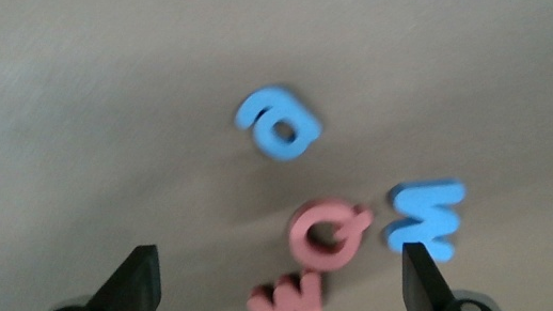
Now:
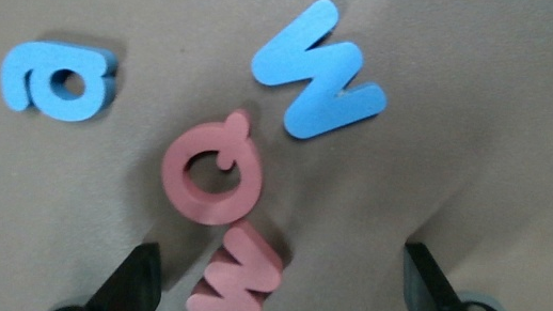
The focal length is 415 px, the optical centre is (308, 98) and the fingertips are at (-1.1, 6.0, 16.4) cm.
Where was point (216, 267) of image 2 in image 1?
[284, 289]
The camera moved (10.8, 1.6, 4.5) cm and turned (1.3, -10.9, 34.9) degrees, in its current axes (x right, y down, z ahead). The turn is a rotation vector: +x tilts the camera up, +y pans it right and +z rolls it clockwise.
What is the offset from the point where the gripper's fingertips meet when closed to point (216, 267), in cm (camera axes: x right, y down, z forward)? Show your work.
In image 1: (284, 289)
Lens distortion: small
With the camera's turn undone = (284, 289) rotated by (-1.3, 10.9, -34.9) degrees = (481, 261)
Disparity in x = 481 - 216 = 265 px
Pixels from centre = 481 - 308 = 173 px
Depth = (focal length · move right - pixels from centre · move ahead) / disparity = (415 · 10.8 - 173 · 4.5) / 265 = (4482 - 778.5) / 265 = 3703.5 / 265 = 14.0 cm
Right of the camera = (x - centre x) · depth / focal length = (216 - 308) · 14.0 / 415 = -3.1 cm
Down from the camera = (y - centre y) · depth / focal length = (267 - 98) · 14.0 / 415 = 5.7 cm
From the fingertips = (right, down, depth) - fingertips = (-3.1, 5.7, 14.0) - (-1.1, 6.0, 16.4) = (-2.0, -0.3, -2.4) cm
Between the fingers? maybe
